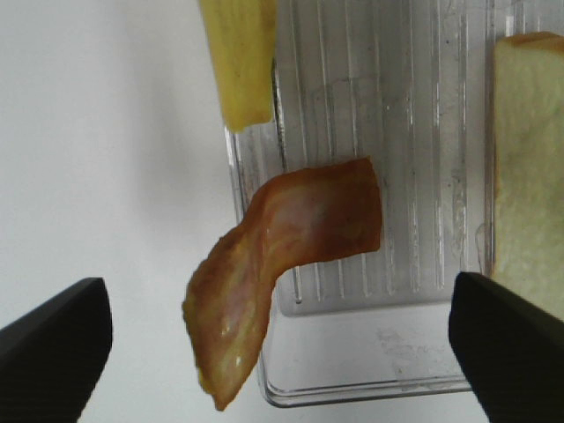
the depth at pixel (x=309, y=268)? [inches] roughly 8.0 inches
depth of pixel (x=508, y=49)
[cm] roughly 16.7 centimetres
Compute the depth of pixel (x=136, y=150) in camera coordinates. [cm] roughly 18.9 centimetres
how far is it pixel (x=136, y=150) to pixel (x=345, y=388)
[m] roughly 0.129 metres
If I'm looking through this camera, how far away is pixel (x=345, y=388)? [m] roughly 0.165 metres
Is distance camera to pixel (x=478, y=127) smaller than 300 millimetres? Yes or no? yes
